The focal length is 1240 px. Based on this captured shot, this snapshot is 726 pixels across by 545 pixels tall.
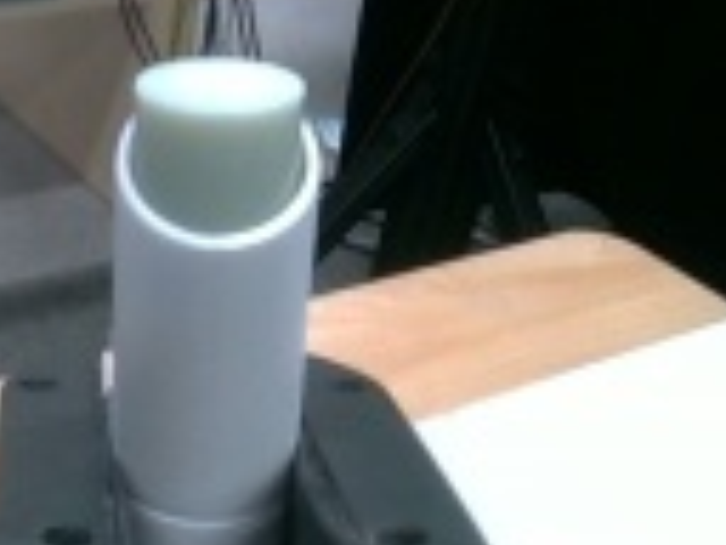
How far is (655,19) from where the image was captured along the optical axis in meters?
1.603

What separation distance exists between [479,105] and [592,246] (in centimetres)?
90.6

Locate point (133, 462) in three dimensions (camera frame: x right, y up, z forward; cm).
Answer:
(-1.7, -1.4, 9.2)

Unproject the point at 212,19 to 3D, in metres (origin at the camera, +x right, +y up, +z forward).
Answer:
(-0.203, 0.332, 1.661)

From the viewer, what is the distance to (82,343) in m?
1.477

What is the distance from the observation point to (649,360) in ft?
1.607

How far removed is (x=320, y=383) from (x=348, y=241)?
1.483 meters

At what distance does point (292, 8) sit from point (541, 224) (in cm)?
62.9

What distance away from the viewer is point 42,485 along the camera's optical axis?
3.34 inches

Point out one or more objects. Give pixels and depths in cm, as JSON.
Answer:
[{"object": "cream cap", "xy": [218, 161], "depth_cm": 8.4}]

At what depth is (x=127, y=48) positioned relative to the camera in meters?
1.648

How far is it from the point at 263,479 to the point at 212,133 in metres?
0.027

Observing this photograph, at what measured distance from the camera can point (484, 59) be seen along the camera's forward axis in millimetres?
1444

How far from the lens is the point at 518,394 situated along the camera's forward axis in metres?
0.452

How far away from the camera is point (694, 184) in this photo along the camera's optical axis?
1612 mm
